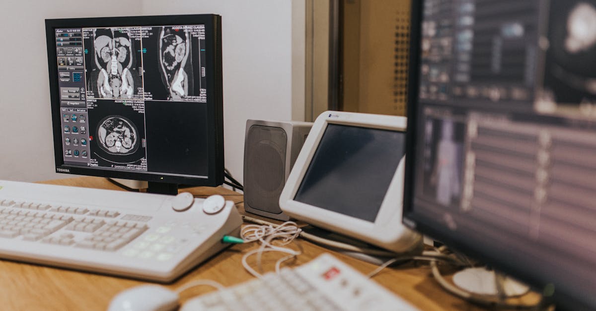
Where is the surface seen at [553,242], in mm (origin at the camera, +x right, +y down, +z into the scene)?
(253, 86, 450)

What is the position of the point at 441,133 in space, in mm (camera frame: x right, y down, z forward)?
(186, -28, 590)

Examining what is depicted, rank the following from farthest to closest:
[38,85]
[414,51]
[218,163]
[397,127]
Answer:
[38,85]
[218,163]
[397,127]
[414,51]

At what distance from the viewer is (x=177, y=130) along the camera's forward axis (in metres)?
0.99

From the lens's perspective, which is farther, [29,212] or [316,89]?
[316,89]

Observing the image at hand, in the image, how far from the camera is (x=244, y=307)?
53cm

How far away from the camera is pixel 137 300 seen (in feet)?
1.89

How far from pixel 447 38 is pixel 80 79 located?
2.77 feet

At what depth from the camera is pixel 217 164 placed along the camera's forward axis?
0.97 meters

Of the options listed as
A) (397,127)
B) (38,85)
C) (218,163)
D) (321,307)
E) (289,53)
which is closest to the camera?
(321,307)

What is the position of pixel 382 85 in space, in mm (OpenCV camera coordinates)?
(333, -276, 1791)

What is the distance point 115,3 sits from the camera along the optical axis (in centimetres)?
214

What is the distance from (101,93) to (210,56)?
0.97 feet

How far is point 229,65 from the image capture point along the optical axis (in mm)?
1712

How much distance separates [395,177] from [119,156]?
0.64 m

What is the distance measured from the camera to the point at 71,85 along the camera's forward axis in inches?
41.9

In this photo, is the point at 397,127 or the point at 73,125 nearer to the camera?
the point at 397,127

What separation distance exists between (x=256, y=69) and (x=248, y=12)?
0.67 feet

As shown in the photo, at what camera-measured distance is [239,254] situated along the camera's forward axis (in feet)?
2.62

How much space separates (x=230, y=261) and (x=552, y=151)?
52 cm

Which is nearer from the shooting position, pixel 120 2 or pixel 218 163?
pixel 218 163

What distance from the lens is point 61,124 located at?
109 cm

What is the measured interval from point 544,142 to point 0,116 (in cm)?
201
